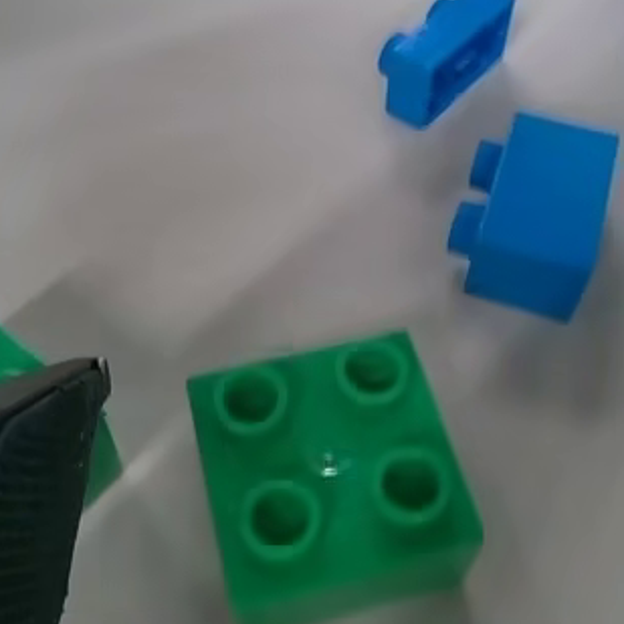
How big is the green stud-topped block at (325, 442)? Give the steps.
Real size ≈ 3.4 cm
Opposite edges: (303, 354), (366, 604)
Size in the image = √((366 − 303)² + (604 − 354)²) = 258 px
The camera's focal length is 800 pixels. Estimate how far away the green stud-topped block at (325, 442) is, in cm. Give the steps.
Distance from the camera = focal length × real size ÷ size in the image = 800 × 3.4 ÷ 258 = 10.5 cm
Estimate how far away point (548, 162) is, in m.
0.137
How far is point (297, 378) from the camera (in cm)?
10.9
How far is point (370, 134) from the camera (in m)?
0.161
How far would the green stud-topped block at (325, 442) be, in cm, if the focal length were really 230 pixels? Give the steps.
Distance from the camera = focal length × real size ÷ size in the image = 230 × 3.4 ÷ 258 = 3.0 cm
